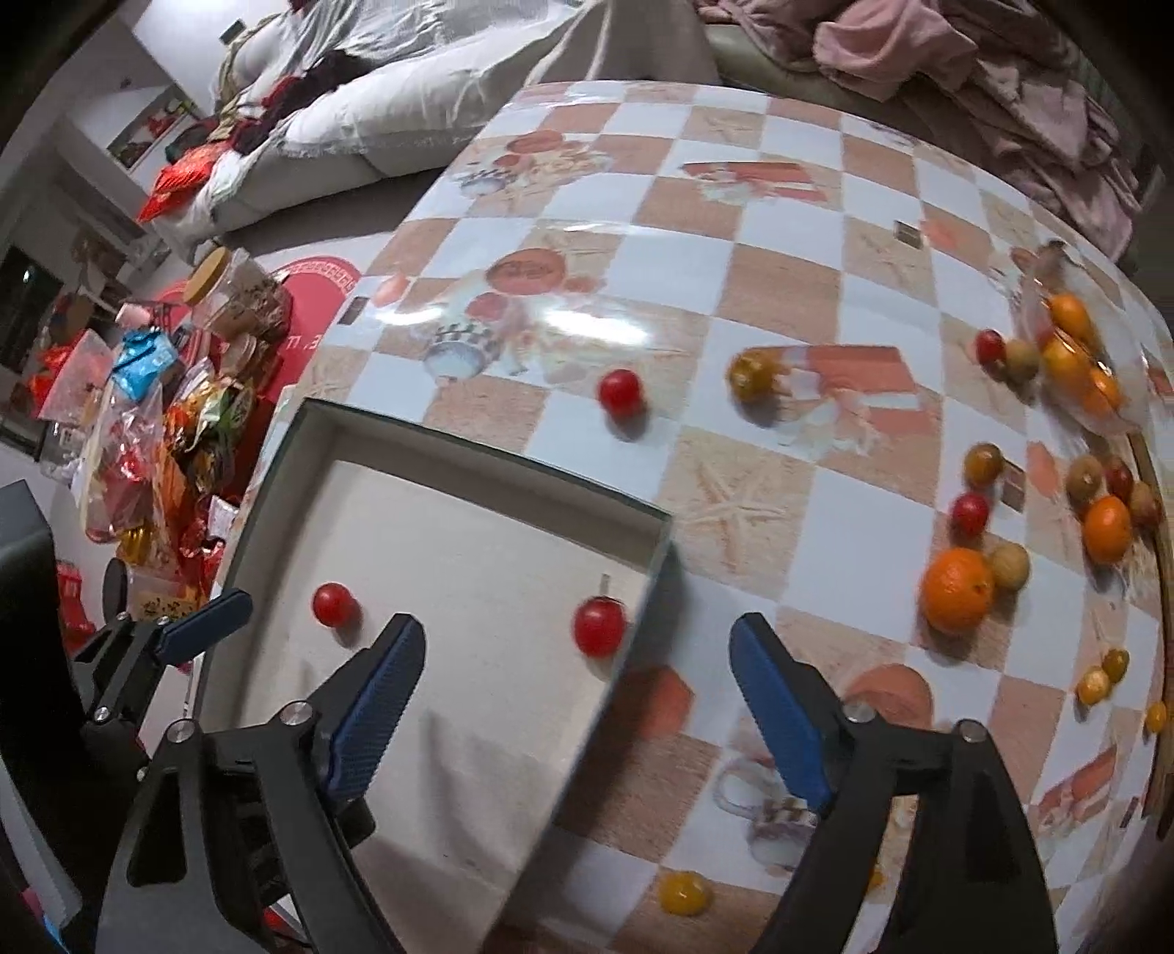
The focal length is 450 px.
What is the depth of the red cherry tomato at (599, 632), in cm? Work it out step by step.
True span ≈ 2.3 cm
Edge pixels: (599, 596), (599, 657)
Span in the image = 657 - 596 = 61 px
Depth = focal length × true span / span in the image = 450 × 2.3 / 61 = 17.0 cm
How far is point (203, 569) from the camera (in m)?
0.44
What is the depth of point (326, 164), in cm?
97.5
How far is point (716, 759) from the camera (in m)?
0.16
